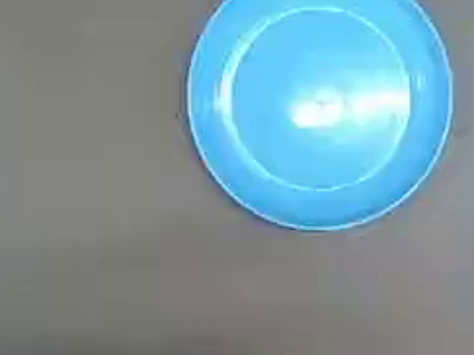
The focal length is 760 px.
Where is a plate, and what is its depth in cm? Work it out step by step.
Location: (318, 84)
Edges: (188, 95), (451, 95)
Span in the image = 451 − 188 = 263 px
Physical span ≈ 19.7 cm
Depth = focal length × physical span ÷ span in the image = 760 × 19.7 ÷ 263 = 56.9 cm
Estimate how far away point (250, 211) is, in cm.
59.5
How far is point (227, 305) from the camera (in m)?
0.607
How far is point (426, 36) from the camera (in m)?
0.560
